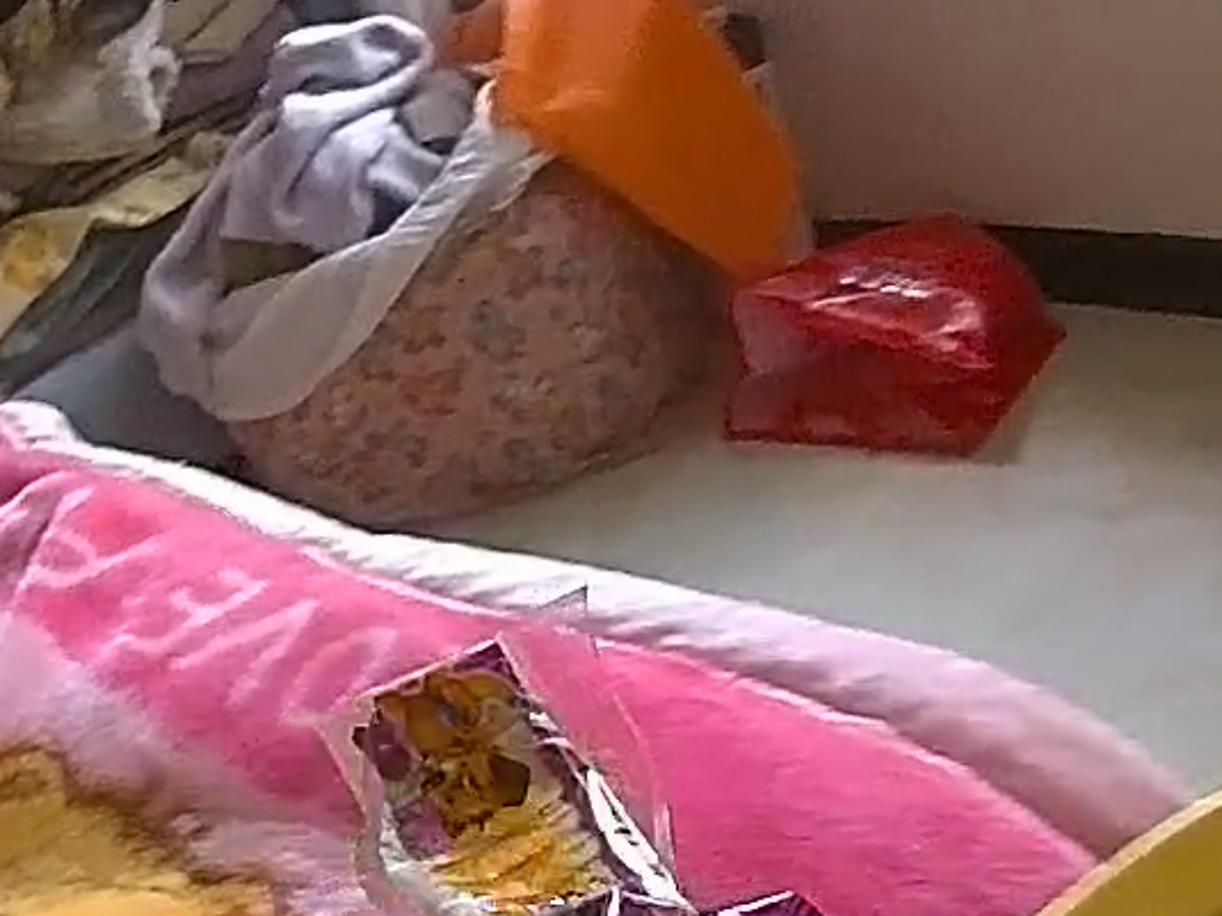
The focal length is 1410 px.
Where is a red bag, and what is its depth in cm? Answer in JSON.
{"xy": [910, 334], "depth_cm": 141.4}
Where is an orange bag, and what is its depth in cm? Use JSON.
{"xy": [620, 76], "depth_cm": 140.7}
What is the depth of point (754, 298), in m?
1.512
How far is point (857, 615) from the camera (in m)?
1.247
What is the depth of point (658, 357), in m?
1.590
